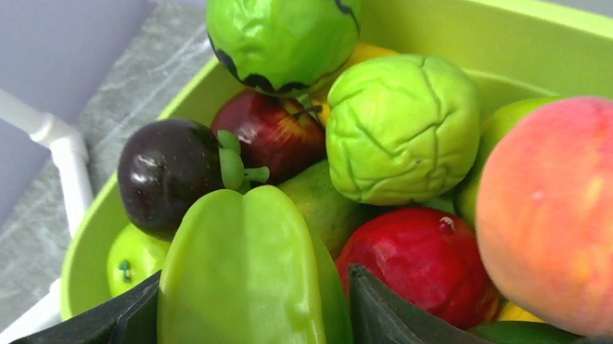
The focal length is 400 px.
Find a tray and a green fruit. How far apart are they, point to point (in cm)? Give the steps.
Tray: at (477, 37), depth ≈ 20.1 cm
Green fruit: at (249, 278), depth ≈ 11.3 cm
Offset across the image ≈ 15.2 cm
Depth offset = 20.1 - 11.3 = 8.8 cm
Distance = √(offset across the image² + depth offset²) = √(15.2² + 8.8²) = 17.6 cm
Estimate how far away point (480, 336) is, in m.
0.13
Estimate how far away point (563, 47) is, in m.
0.17
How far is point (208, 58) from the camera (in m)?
0.40
